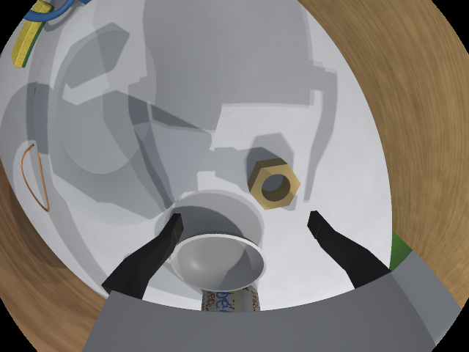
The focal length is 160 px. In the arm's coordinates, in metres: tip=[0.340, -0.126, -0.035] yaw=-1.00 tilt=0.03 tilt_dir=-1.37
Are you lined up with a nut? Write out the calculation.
Nut: at (278, 193)
Spot straight below the gripper: (245, 212)
Error right in the image ≈ 0.024 m
Error up in the image ≈ 0.020 m
Image right, in the arm's axes = (cos(yaw), sin(yaw)) = (cos(-1.00), sin(-1.00)) = (0.540, -0.841)
Image up, in the arm's axes = (-sin(yaw), cos(yaw)) = (0.841, 0.540)
Move = error right × image right + error up × image up = 0.024 × (0.540, -0.841) + 0.020 × (0.841, 0.540) = (0.030, -0.009) m
New position = tip + move = (0.340, -0.126) + (0.030, -0.009) = (0.370, -0.135) m
Length of the move = √(0.030² + (-0.009)²) = 0.031 m
Lined up (within 0.02 m)? 0.031 ≥ 0.02, so no
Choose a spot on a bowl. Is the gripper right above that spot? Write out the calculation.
Bowl: at (218, 261)
Spot straight below the gripper: (245, 212)
Error right in the image ≈ -0.026 m
Error up in the image ≈ -0.058 m
Image right, in the arm's axes = (cos(yaw), sin(yaw)) = (cos(-1.00), sin(-1.00)) = (0.540, -0.841)
Image up, in the arm's axes = (-sin(yaw), cos(yaw)) = (0.841, 0.540)
Move = error right × image right + error up × image up = -0.026 × (0.540, -0.841) + (-0.058) × (0.841, 0.540) = (-0.063, -0.009) m
New position = tip + move = (0.340, -0.126) + (-0.063, -0.009) = (0.277, -0.135) m
Length of the move = √((-0.063)² + (-0.009)²) = 0.064 m
Lined up (within 0.02 m)? 0.064 ≥ 0.02, so no
